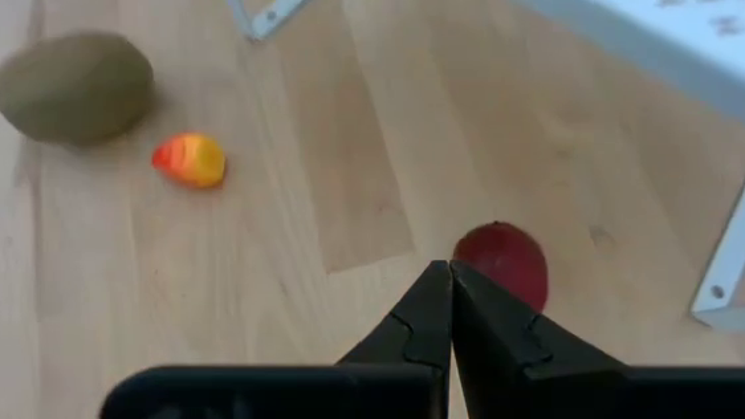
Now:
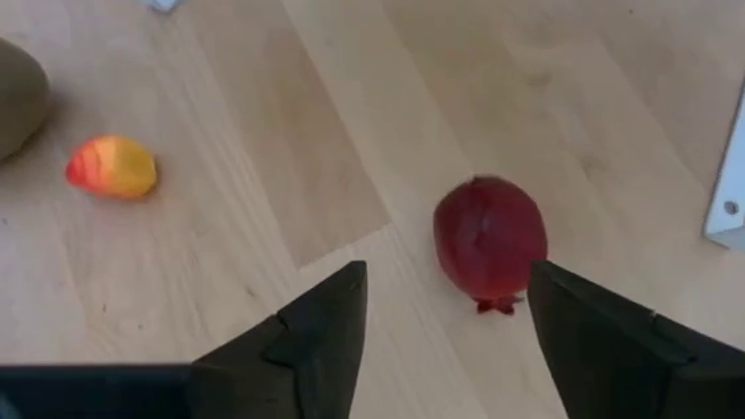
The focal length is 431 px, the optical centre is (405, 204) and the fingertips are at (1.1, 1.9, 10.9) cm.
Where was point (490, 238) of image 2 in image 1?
[499, 277]
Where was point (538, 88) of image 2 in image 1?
[562, 158]
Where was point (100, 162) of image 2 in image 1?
[184, 152]
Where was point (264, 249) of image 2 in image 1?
[301, 253]
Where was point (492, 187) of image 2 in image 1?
[509, 233]
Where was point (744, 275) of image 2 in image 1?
[719, 352]
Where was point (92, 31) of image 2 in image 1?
[197, 47]
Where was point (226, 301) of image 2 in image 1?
[260, 291]
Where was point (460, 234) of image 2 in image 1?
[476, 267]
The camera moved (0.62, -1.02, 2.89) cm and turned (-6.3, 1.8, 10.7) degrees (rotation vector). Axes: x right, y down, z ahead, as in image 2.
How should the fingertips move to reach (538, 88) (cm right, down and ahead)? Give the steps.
In image 1: (562, 158)
Lens distortion: small
Corrected for the turn = (562, 158) rotated by (6.3, -1.8, -10.7) degrees = (534, 83)
Parallax in y = 83 − 88 = -5 px, too small to triangulate
Depth by eye ≈ 21.5 cm
Right of the camera = (x − centre x) × depth / focal length = (538 − 405) × 21.5 / 431 = 6.6 cm
Down from the camera = (y − centre y) × depth / focal length = (88 − 204) × 21.5 / 431 = -5.8 cm
From the fingertips = (right, down, depth) − fingertips = (6.6, -5.8, 21.5) − (1.1, 1.9, 10.9) = (5.5, -7.7, 10.6) cm
Would closing now pinch that exact spot? no
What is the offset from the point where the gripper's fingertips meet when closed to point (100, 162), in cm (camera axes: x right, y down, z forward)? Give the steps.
In image 1: (184, 152)
Lens distortion: small
Corrected for the turn = (184, 152) rotated by (6.3, -1.8, -10.7) degrees = (153, 147)
Parallax in x = 153 − 100 = 53 px
Pixels from centre = 153 − 405 = -252 px
Depth = (focal length × move right − pixels from centre × move ahead) / parallax = (431 × 0.62 − (-252) × 2.89) / 53 = (267.22 − (-728.28)) / 53 = 995.5 / 53 = 18.8 cm
Right of the camera ≈ -13.5 cm
Down from the camera ≈ -1.9 cm
From the fingertips = (right, down, depth) − fingertips = (-13.5, -1.9, 18.8) − (1.1, 1.9, 10.9) = (-14.6, -3.8, 7.9) cm
Would closing now pinch that exact spot? no
